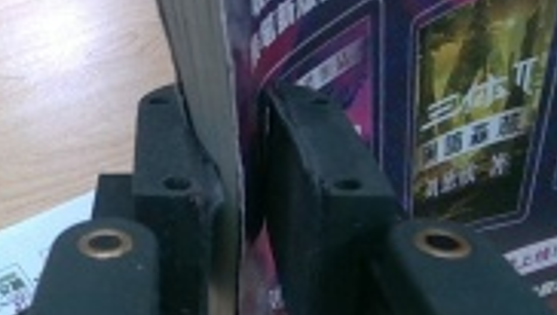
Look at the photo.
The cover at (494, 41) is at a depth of 5.8 inches.
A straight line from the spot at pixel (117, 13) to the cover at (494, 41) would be 10.3 inches long.
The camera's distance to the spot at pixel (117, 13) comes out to 14.3 inches.
